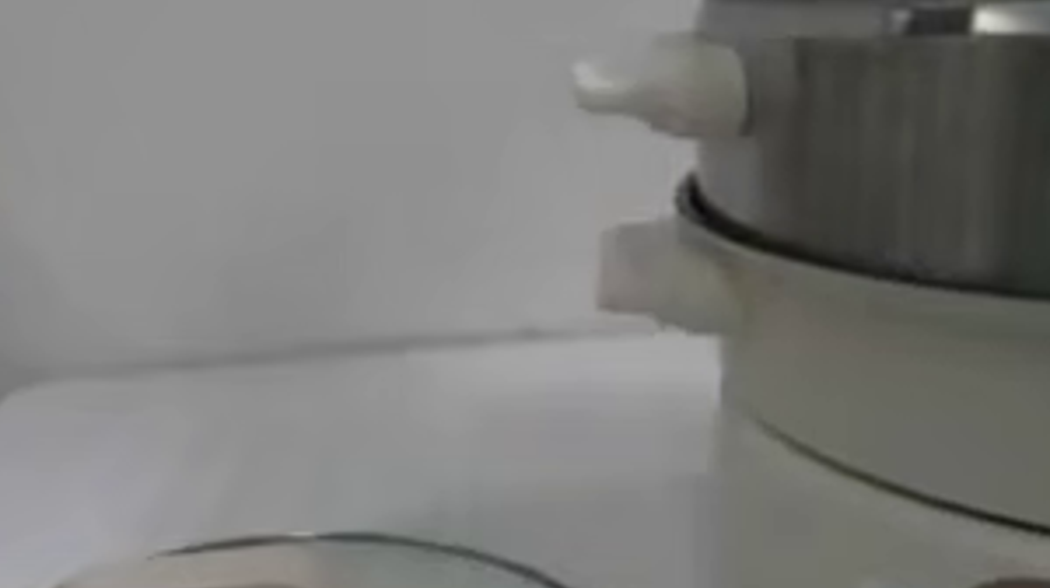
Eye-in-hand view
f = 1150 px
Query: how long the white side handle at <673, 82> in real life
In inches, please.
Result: 1.8 in
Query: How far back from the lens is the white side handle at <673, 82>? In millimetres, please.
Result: 313 mm
